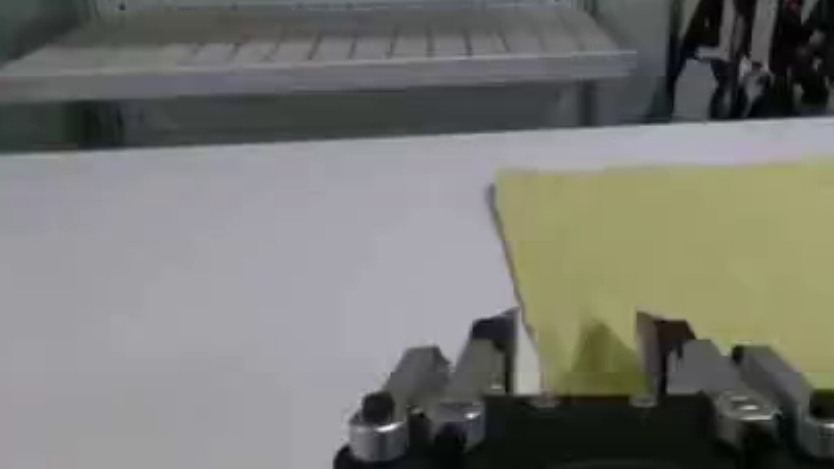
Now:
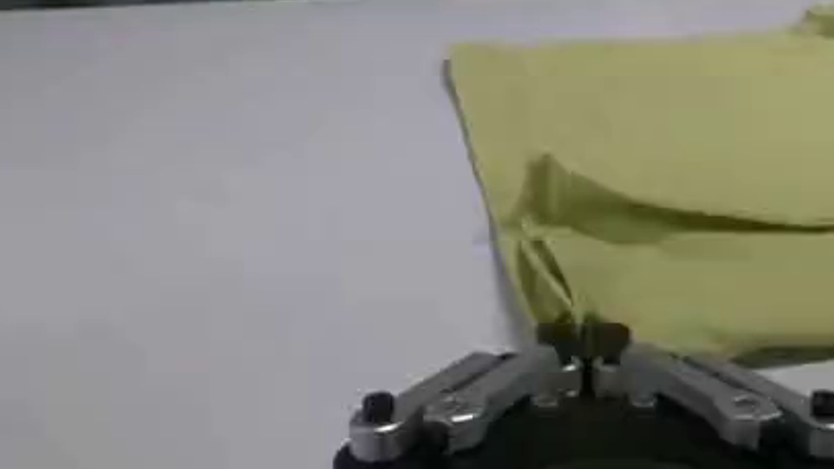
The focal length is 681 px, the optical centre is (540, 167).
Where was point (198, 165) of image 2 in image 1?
[175, 392]
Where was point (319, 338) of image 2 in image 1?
out of view
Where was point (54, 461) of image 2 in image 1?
out of view
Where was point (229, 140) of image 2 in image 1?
[218, 350]
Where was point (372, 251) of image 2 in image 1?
out of view
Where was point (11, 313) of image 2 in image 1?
out of view
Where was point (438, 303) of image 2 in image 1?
out of view
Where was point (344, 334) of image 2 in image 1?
out of view
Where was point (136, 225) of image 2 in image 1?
out of view
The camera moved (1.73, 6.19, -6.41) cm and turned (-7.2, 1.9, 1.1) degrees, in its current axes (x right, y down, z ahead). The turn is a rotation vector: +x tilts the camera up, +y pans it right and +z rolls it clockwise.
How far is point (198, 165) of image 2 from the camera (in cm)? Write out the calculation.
Match in image 1: (175, 392)
Lens distortion: small
Corrected for the turn = (175, 392) rotated by (7.2, -1.9, -1.1) degrees = (162, 311)
Shift in y = 311 − 165 = 146 px
Pixels from centre = 311 − 167 = 144 px
Depth = (focal length × move down − pixels from centre × move ahead) / shift = (681 × 6.19 − 144 × (-6.41)) / 146 = (4215.39 − (-923.04)) / 146 = 5138.43 / 146 = 35.2 cm
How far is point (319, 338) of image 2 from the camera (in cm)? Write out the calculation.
Match in image 1: out of view, so can't triangulate
Depth by eye ≈ 24.8 cm
